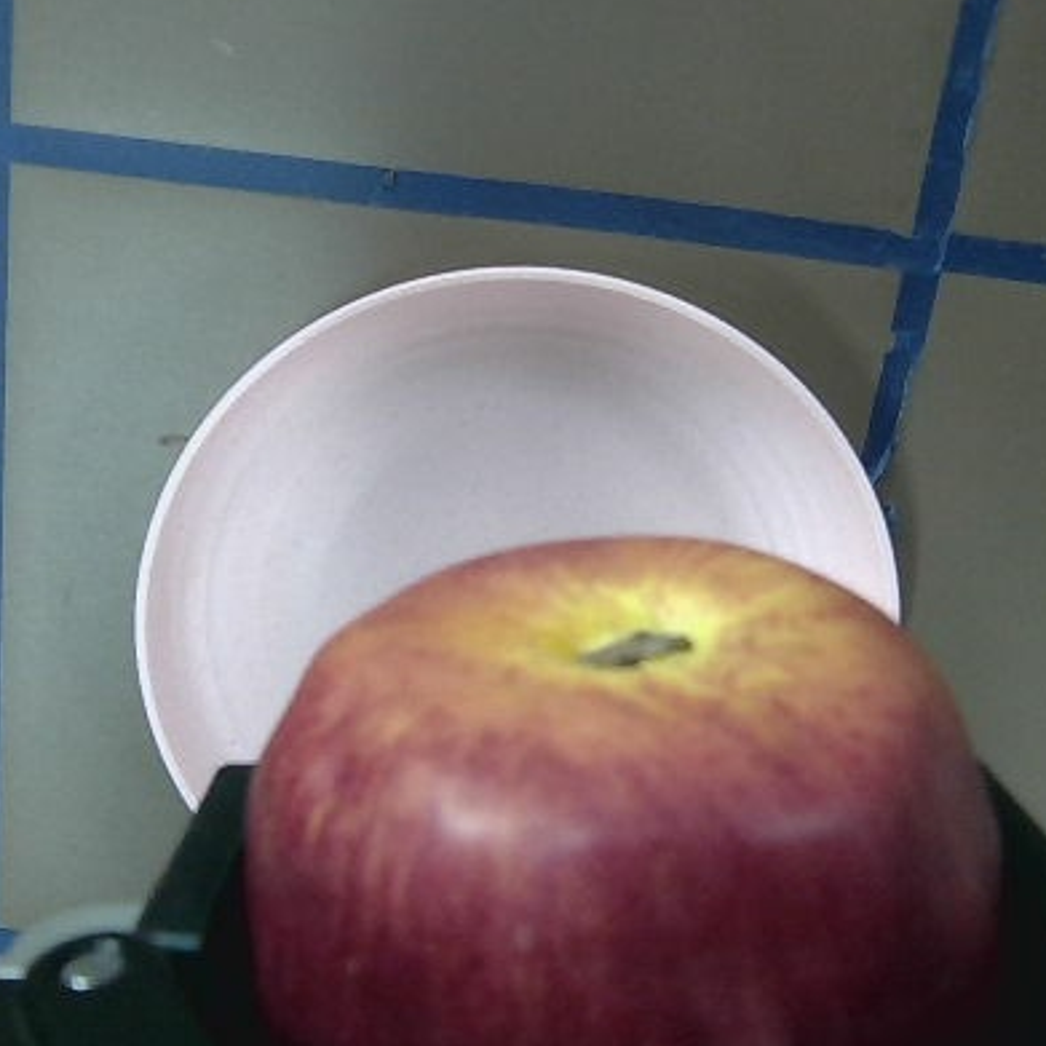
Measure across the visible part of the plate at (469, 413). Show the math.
True size ~ 17.4 cm
Opposite edges: (138, 587), (820, 404)
Apparent size = sqrt((820 - 138)**2 + (587 - 404)**2) = 706 px
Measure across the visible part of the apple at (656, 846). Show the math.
True size ~ 7.4 cm
Opposite edges: (247, 846), (996, 846)
Apparent size = 996 - 247 = 749 px
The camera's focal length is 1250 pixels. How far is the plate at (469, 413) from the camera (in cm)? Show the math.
Depth = focal length * true size / apparent size = 1250 * 17.4 / 706 = 30.8 cm
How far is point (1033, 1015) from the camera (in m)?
0.12
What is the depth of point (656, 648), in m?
0.13
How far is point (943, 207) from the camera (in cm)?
31.4
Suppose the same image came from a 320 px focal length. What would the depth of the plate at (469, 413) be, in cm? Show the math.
Depth = focal length * true size / apparent size = 320 * 17.4 / 706 = 7.9 cm
